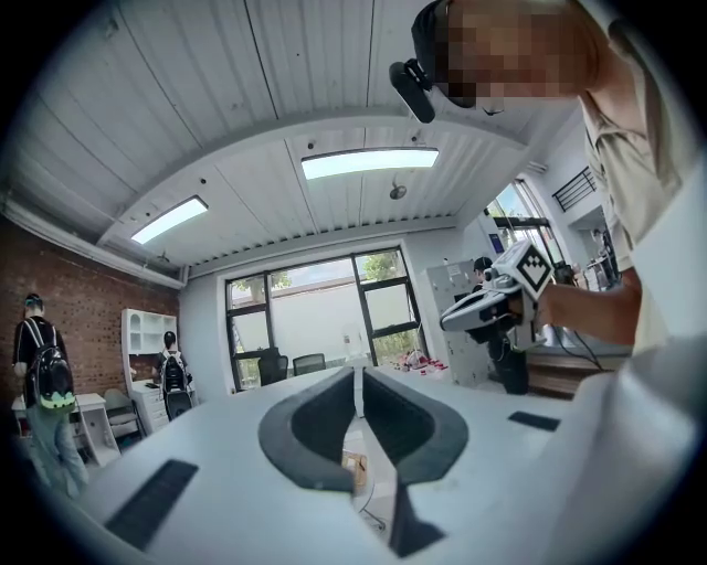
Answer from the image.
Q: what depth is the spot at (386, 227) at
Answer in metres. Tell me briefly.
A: Close to 2.77 m.
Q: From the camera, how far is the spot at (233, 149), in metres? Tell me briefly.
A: Roughly 0.90 m from the viewpoint.
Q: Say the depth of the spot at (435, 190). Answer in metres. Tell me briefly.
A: About 2.15 m.
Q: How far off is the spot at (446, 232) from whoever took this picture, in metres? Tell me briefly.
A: It's roughly 2.93 m from the lens.
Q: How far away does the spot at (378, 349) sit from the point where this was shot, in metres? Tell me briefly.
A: I'd say 2.69 m.
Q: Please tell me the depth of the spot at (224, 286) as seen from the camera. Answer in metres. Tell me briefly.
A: The depth is 2.80 m.
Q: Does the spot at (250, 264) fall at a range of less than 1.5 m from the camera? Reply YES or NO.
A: NO
